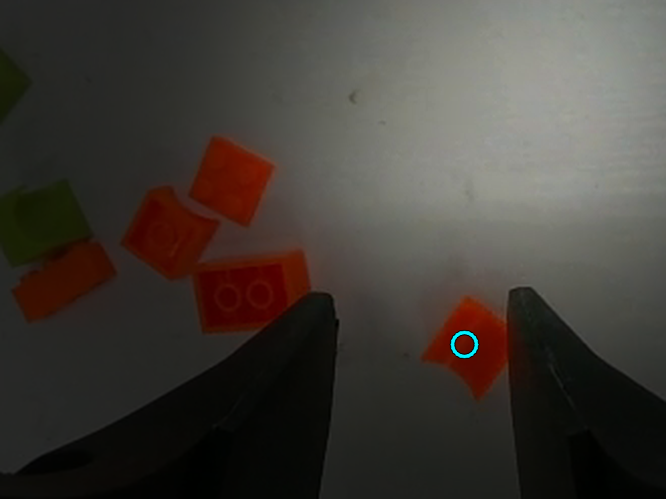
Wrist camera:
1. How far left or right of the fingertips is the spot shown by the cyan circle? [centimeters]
0.9cm to the right
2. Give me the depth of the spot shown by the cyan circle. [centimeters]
17.9cm
